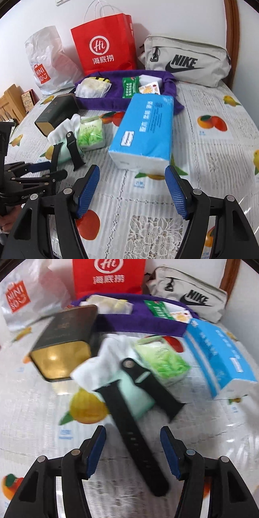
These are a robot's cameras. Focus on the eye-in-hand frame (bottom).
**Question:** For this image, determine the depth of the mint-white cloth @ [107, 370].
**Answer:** ~131 millimeters

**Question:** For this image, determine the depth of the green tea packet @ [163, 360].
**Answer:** ~149 millimeters

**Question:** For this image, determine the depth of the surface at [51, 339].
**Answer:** ~111 millimeters

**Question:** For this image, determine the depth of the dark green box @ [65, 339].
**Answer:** ~110 millimeters

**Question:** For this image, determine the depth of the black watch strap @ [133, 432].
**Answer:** ~116 millimeters

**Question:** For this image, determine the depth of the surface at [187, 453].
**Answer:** ~68 millimeters

